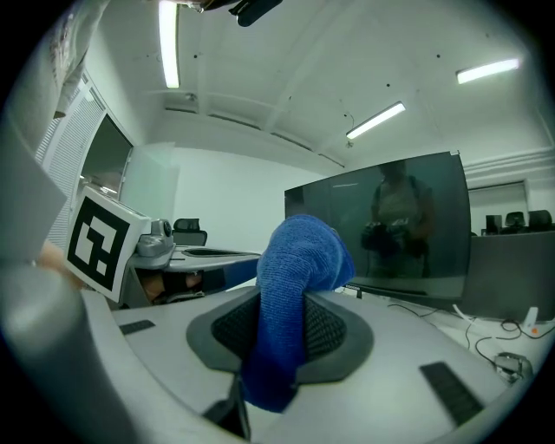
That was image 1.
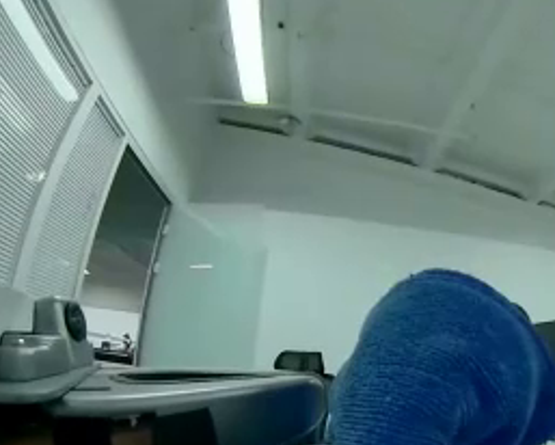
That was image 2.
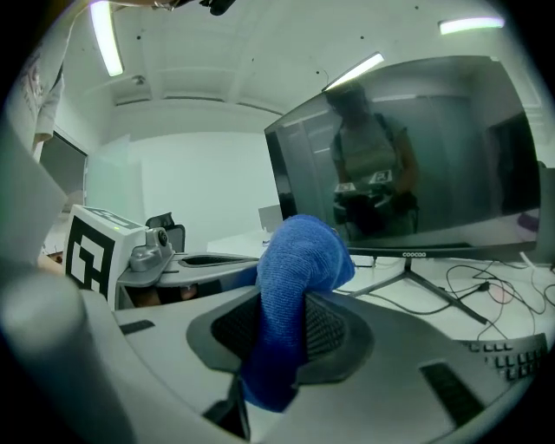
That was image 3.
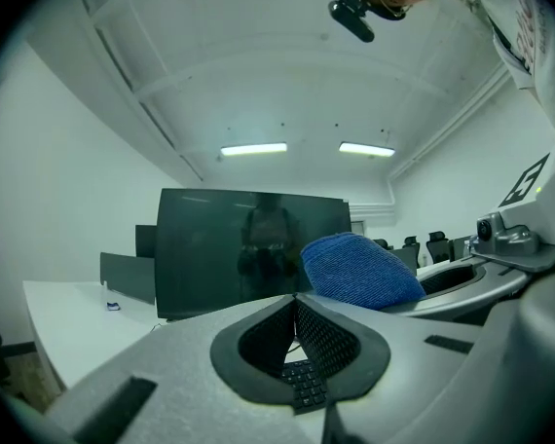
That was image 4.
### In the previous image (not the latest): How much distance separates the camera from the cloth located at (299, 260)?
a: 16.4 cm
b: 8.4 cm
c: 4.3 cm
b: 8.4 cm

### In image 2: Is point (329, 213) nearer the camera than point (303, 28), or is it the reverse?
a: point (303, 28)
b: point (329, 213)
a: point (303, 28)

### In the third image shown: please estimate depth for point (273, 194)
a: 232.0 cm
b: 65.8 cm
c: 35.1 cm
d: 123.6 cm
a: 232.0 cm

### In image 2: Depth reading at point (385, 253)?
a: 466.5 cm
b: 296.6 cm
b: 296.6 cm

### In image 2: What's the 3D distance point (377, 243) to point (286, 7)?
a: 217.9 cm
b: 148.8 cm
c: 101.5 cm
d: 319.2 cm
a: 217.9 cm

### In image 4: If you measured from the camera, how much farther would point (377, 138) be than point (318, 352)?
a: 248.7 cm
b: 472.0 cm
a: 248.7 cm

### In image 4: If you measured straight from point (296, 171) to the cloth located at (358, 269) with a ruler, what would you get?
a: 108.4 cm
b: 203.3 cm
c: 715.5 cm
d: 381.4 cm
d: 381.4 cm

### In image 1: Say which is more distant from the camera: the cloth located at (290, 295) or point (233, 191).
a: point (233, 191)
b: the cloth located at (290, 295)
a: point (233, 191)

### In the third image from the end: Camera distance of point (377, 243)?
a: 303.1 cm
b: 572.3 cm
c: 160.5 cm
a: 303.1 cm

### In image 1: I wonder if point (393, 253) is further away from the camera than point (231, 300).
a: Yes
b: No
a: Yes

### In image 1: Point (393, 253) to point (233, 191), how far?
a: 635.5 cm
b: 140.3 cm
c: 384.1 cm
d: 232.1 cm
d: 232.1 cm

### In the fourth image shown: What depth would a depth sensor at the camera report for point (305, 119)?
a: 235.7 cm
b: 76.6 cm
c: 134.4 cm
a: 235.7 cm

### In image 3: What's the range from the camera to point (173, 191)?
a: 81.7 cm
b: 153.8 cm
b: 153.8 cm

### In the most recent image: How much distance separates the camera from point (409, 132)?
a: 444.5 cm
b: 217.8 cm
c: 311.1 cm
b: 217.8 cm

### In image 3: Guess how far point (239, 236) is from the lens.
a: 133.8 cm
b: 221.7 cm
a: 133.8 cm

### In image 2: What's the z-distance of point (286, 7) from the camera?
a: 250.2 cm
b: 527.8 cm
a: 250.2 cm

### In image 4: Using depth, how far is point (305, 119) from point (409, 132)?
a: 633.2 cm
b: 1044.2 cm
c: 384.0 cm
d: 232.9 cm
d: 232.9 cm

